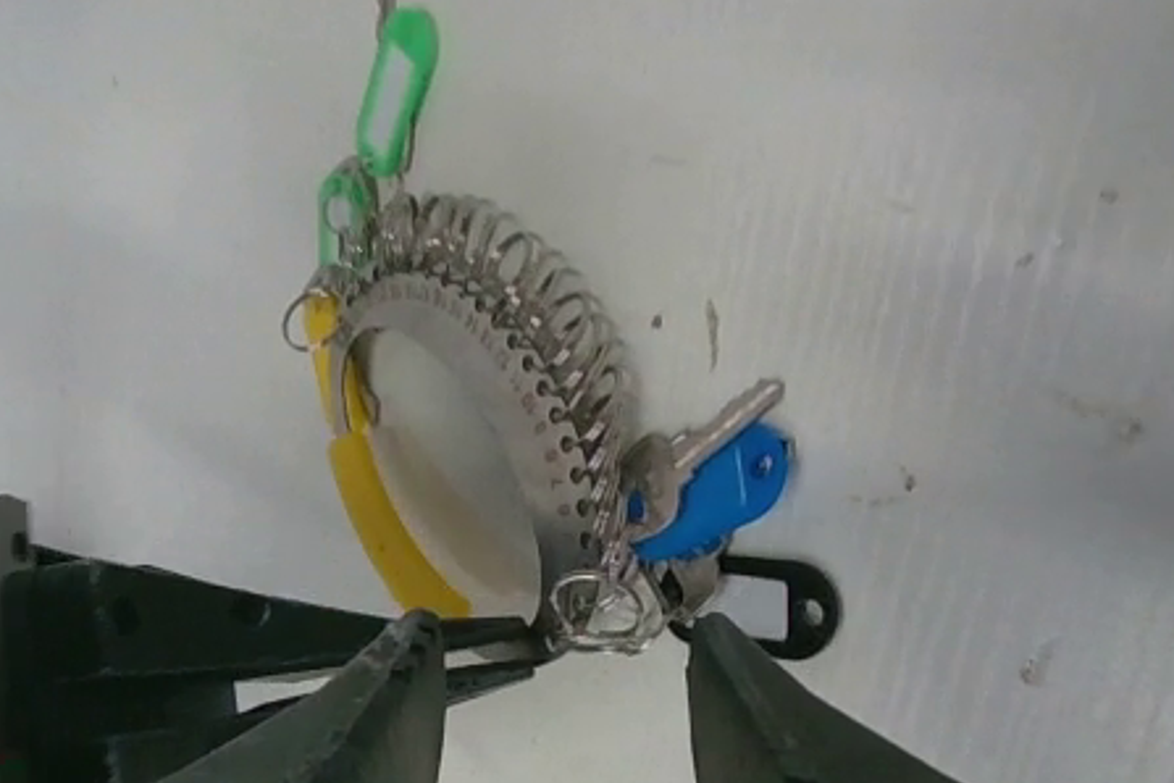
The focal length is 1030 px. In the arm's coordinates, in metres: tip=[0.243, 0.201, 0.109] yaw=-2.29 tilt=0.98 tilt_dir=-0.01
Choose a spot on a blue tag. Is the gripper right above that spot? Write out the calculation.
Blue tag: at (739, 482)
Where the gripper would land: (871, 535)
Gap right in the picture ~ -0.030 m
Gap up in the picture ~ 0.008 m
Picture right, in the arm's axes = (cos(yaw), sin(yaw)) = (cos(-2.29), sin(-2.29)) = (-0.659, -0.752)
Picture up, in the arm's axes = (-sin(yaw), cos(yaw)) = (0.752, -0.659)
Move = gap right * picture right + gap up * picture up = -0.030 * (-0.659, -0.752) + 0.008 * (0.752, -0.659) = (0.026, 0.017) m
Goal = tip + move = (0.243, 0.201) + (0.026, 0.017) = (0.269, 0.218) m
Distance to move = sqrt(0.026**2 + 0.017**2) = 0.031 m
Lined up (within 0.02 m)? 0.031 >= 0.02, so no
